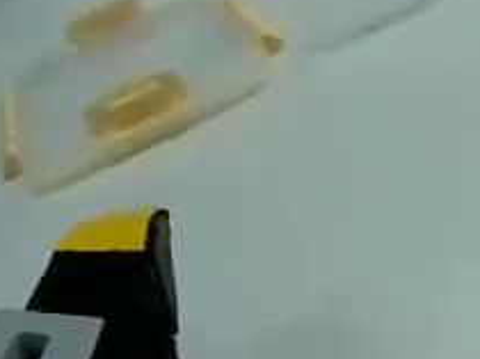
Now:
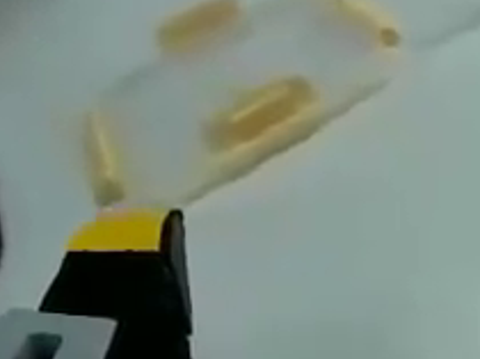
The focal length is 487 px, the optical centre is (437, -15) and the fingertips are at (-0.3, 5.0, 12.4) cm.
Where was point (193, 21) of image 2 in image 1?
[99, 19]
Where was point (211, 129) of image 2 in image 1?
[93, 115]
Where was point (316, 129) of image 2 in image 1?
[195, 123]
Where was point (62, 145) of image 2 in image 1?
out of view
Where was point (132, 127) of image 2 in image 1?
[33, 110]
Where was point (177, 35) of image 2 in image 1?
[85, 31]
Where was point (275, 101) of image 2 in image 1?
[148, 95]
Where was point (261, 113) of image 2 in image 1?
[136, 105]
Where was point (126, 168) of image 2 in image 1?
[26, 146]
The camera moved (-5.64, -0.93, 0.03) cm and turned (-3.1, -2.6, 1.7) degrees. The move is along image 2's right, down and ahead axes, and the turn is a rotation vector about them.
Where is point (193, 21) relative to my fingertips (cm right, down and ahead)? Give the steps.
In image 1: (99, 19)
Lens distortion: too large to triangulate
Depth ≈ 27.2 cm
Right of the camera ≈ -15.0 cm
Down from the camera ≈ 2.2 cm
From the fingertips = (right, down, depth) - fingertips = (-15.0, 2.2, 27.2) - (-0.3, 5.0, 12.4) = (-14.7, -2.8, 14.8) cm
Between the fingers? no
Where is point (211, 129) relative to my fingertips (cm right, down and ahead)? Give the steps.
In image 1: (93, 115)
Lens distortion: too large to triangulate
Depth ≈ 20.4 cm
Right of the camera ≈ -10.6 cm
Down from the camera ≈ 6.7 cm
From the fingertips = (right, down, depth) - fingertips = (-10.6, 6.7, 20.4) - (-0.3, 5.0, 12.4) = (-10.3, 1.7, 8.0) cm
Between the fingers? no
